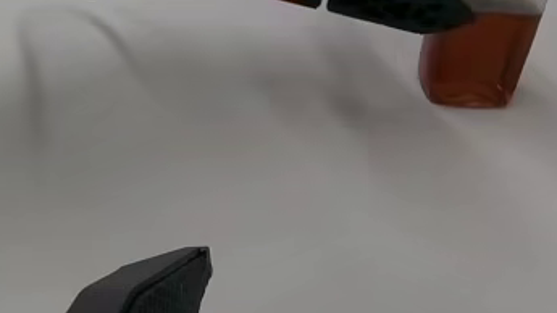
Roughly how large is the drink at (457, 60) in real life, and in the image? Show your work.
Real span: about 5.7 cm
Endpoints: (420, 60), (525, 60)
Apparent span = 525 - 420 = 105 px
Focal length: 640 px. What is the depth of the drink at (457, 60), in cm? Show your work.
Distance = focal length * real span / apparent span = 640 * 5.7 / 105 = 34.7 cm
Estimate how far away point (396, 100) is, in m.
0.352
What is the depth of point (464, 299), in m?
0.254
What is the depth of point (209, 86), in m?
0.337
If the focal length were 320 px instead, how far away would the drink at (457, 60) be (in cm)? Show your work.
Distance = focal length * real span / apparent span = 320 * 5.7 / 105 = 17.4 cm
